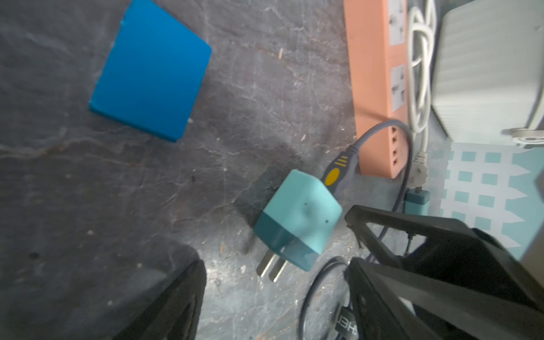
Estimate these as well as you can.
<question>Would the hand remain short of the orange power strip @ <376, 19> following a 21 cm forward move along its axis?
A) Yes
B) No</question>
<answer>B)</answer>
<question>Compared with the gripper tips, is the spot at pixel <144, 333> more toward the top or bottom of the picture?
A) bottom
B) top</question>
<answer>A)</answer>
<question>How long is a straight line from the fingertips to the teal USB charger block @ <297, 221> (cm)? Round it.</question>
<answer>3 cm</answer>
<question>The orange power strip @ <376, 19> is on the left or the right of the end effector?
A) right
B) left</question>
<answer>A)</answer>
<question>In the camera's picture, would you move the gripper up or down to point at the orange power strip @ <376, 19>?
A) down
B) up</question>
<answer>B)</answer>
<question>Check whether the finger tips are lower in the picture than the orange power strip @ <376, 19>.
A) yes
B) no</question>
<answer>A)</answer>
